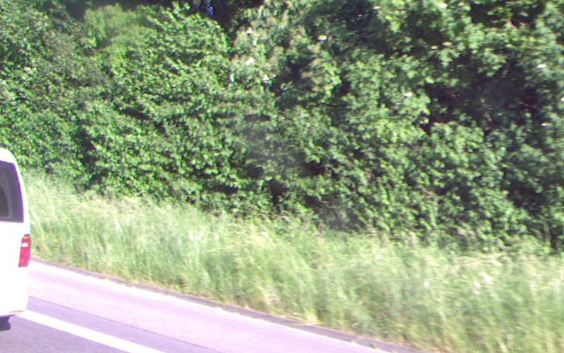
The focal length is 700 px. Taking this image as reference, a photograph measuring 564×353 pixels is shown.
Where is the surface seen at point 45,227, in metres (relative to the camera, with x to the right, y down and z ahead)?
(-1.89, 0.42, 6.24)

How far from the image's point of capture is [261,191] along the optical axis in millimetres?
17833

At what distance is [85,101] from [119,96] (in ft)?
4.65

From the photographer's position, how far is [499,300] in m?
9.12

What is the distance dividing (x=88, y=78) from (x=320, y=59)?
9001mm

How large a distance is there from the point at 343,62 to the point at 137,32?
8.76 meters

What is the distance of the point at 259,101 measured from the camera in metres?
16.1

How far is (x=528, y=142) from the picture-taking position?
11860 mm

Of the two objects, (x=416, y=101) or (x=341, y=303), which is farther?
(x=416, y=101)

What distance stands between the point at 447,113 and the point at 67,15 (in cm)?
1423

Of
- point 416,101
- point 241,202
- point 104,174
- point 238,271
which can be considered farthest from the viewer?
point 104,174

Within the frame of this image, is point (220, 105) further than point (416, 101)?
Yes

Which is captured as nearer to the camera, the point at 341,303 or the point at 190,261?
the point at 341,303

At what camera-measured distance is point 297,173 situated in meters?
15.1

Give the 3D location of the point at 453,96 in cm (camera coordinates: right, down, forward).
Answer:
(342, -157, 1372)

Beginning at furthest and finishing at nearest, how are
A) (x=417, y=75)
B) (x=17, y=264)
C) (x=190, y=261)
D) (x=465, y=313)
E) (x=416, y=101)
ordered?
(x=416, y=101)
(x=417, y=75)
(x=190, y=261)
(x=465, y=313)
(x=17, y=264)

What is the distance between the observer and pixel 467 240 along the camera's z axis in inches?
489

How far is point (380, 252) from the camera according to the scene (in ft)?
36.4

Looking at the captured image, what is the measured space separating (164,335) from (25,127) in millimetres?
15734

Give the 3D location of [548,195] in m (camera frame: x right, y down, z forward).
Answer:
(4.53, 0.28, 11.37)

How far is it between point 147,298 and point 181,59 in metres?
9.00

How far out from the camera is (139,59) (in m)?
19.5

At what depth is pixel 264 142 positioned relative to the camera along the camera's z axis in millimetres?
15846
